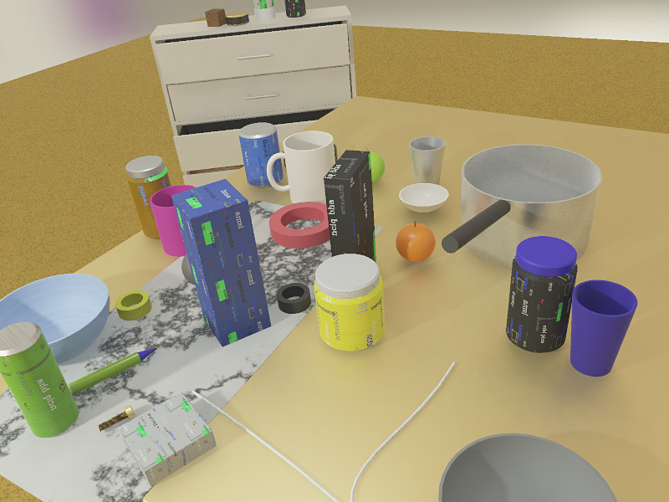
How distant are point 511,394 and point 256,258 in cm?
34.5

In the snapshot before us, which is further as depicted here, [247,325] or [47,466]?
[247,325]

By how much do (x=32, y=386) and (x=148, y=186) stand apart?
0.425 metres

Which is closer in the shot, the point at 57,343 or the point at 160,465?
the point at 160,465

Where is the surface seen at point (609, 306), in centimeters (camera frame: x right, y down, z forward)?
(31.8, 6.4, 68.2)

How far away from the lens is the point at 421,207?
100.2 centimetres

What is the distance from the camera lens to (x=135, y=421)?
65.1 centimetres

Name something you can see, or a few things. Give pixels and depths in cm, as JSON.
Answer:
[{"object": "bolt", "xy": [117, 418], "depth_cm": 67.6}, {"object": "jar", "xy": [541, 294], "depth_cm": 66.8}, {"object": "marker", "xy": [108, 371], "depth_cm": 74.1}]

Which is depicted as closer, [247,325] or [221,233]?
[221,233]

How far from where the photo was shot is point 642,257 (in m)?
0.869

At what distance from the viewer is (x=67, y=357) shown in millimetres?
749

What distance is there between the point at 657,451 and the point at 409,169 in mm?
714

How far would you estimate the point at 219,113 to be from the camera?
2274 millimetres

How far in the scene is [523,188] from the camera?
99.9 cm

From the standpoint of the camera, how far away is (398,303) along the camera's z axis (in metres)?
0.828

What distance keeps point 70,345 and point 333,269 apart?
341mm

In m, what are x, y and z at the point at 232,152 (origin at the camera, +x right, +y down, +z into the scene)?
(-0.391, -0.375, 2.248)

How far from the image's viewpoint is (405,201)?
1051mm
